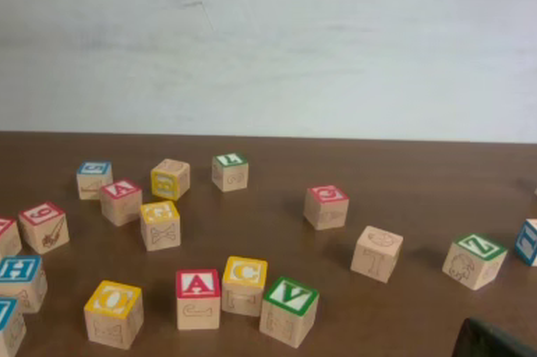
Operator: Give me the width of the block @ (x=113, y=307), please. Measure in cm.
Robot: 4.1
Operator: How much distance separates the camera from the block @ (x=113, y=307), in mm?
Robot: 299
